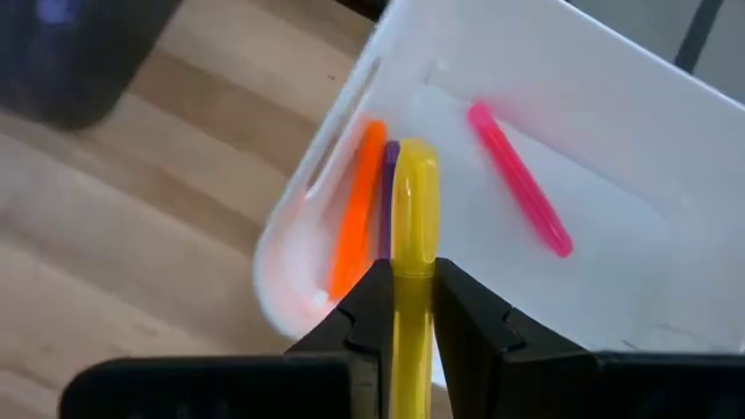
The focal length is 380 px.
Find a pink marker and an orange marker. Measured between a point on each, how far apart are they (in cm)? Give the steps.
Pink marker: pixel (526, 191), depth ≈ 19.8 cm
Orange marker: pixel (350, 262), depth ≈ 18.3 cm
Gap across the image ≈ 9.7 cm
Depth gap = 19.8 - 18.3 = 1.5 cm
Total distance = √(gap across the image² + depth gap²) = √(9.7² + 1.5²) = 9.8 cm
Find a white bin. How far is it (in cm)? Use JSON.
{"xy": [645, 167], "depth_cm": 20.0}
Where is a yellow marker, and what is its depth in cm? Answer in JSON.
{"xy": [414, 207], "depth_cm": 10.2}
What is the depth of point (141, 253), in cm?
17.7
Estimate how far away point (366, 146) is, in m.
0.191
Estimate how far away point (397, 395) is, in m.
0.100
